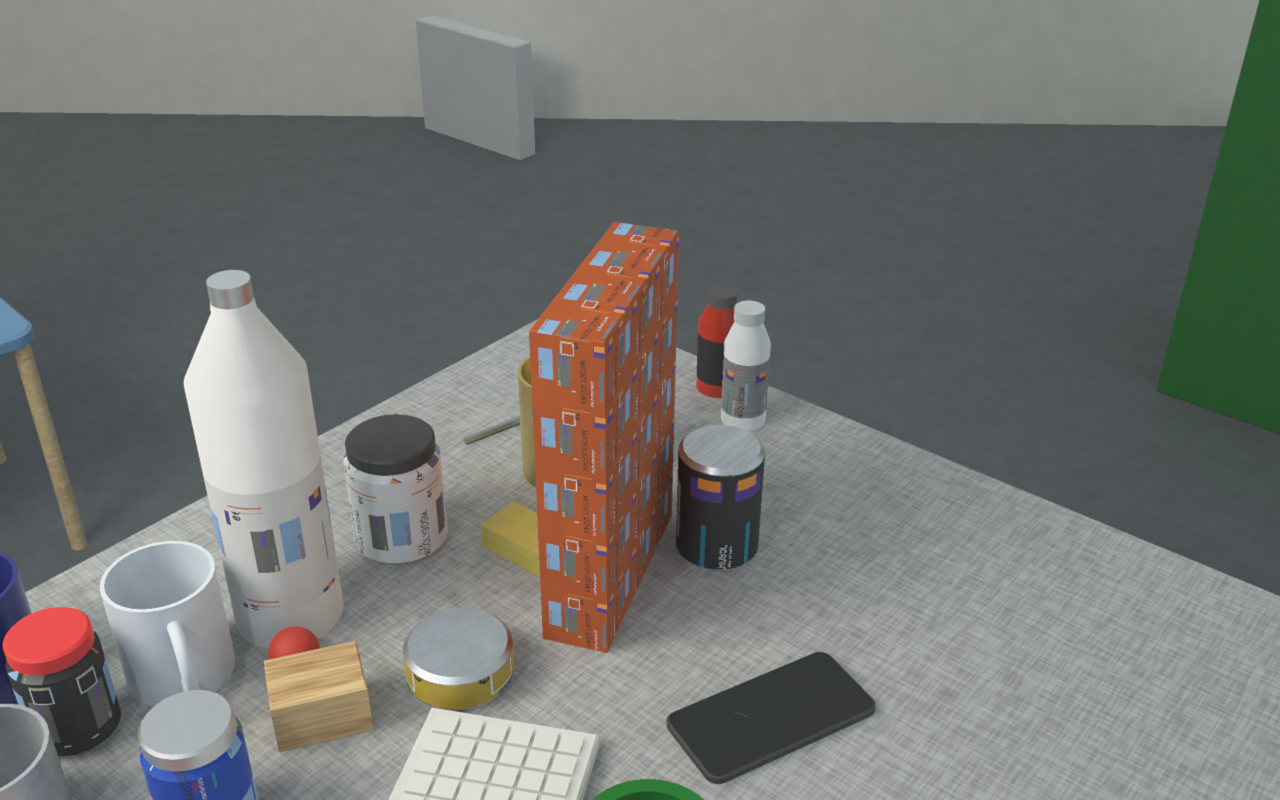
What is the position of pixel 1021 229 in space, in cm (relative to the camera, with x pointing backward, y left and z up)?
(-358.6, -107.5, 48.0)

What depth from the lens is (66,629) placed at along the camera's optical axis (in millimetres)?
905

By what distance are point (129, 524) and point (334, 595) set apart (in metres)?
1.563

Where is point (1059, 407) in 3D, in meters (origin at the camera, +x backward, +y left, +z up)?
(-2.801, -0.923, -0.016)

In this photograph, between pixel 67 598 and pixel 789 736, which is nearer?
pixel 789 736

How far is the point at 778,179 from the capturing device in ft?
12.730

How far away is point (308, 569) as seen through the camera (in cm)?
100.2

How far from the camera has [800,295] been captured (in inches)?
127.52

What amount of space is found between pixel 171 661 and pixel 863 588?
563 millimetres

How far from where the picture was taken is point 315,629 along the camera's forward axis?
3.390 feet

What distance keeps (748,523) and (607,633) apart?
0.163m

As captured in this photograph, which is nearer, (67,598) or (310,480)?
(310,480)

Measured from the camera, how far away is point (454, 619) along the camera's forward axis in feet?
3.308

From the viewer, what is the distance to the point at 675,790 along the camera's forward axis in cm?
84.9

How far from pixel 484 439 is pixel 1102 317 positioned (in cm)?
228.9

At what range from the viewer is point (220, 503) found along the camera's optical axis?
95.9cm

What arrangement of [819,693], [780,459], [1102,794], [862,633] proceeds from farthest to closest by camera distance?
[780,459] → [862,633] → [819,693] → [1102,794]

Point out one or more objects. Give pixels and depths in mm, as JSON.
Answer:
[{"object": "mug", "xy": [174, 631], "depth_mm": 923}]
